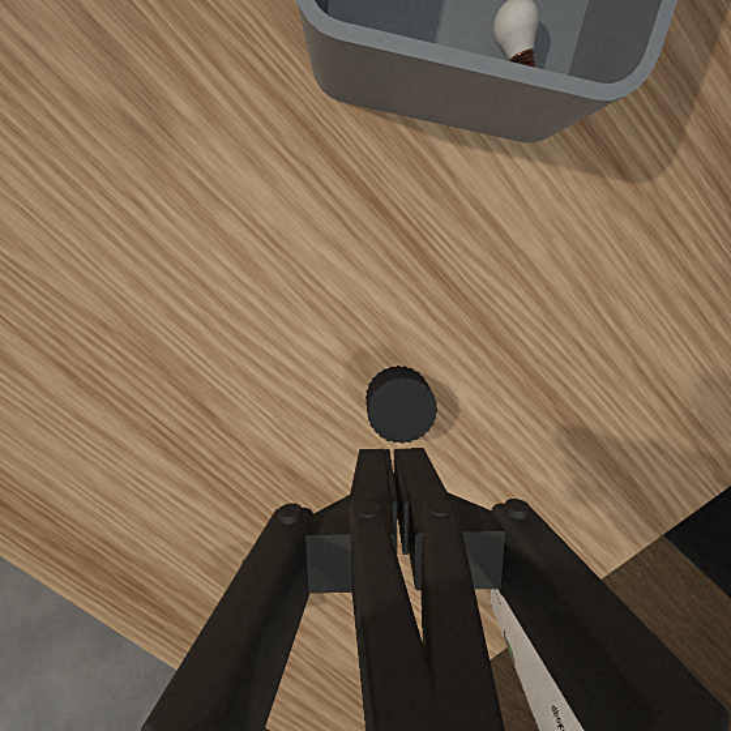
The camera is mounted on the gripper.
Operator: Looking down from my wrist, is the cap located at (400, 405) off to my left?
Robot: No
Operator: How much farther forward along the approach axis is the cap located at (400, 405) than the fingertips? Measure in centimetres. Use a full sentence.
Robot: The approach depth from the fingertips to the cap located at (400, 405) is about 13.1 cm.
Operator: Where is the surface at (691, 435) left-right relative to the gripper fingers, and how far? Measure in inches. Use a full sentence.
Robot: For the fingers to line up with the surface at (691, 435), the hand should shift 8.6 in right.
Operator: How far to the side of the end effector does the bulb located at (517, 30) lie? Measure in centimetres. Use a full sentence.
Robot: Taken left-right from the claw, the bulb located at (517, 30) is located 6.7 cm right.
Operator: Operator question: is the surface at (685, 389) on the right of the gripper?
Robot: Yes
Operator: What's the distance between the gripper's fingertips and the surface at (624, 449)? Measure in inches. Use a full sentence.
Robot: From the end effector fingertips to the surface at (624, 449) it is 9.8 in.
